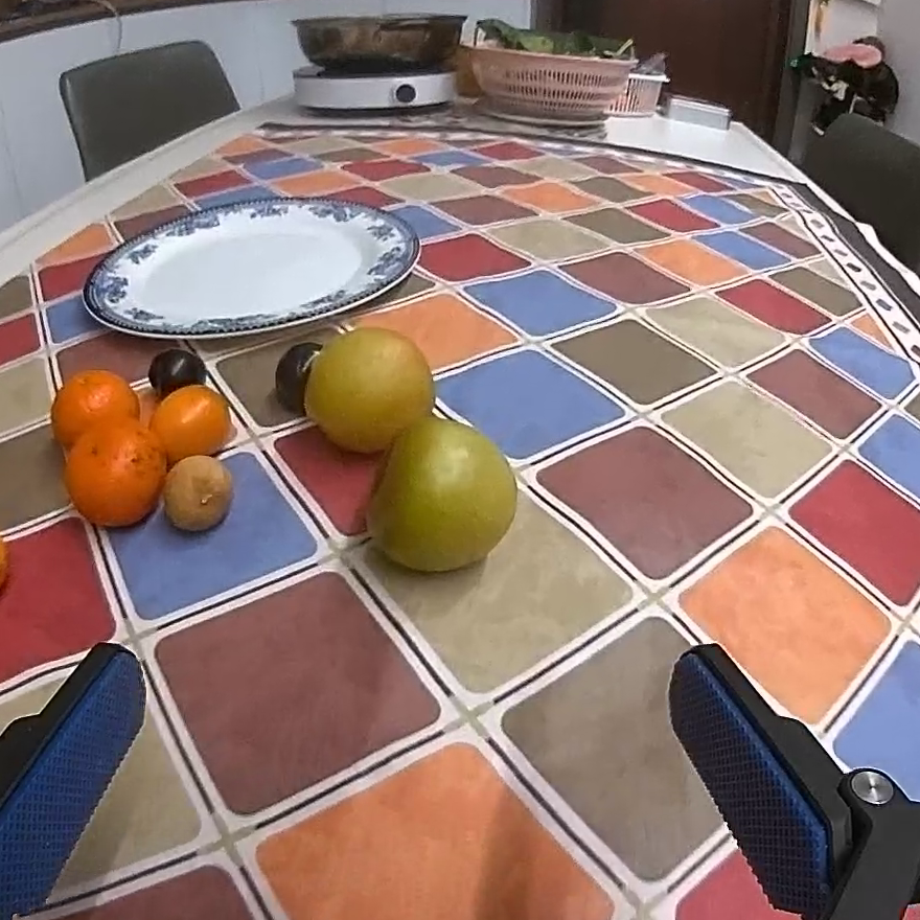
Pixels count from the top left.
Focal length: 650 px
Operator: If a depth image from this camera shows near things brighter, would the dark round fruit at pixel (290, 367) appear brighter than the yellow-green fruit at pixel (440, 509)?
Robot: no
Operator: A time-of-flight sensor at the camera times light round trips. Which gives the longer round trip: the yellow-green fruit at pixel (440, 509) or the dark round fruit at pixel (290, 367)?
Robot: the dark round fruit
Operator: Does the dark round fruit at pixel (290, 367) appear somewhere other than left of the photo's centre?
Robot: no
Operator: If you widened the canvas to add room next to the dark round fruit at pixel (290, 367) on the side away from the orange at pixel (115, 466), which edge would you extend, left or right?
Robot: right
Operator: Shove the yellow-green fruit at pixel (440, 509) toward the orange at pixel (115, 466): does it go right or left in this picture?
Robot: left
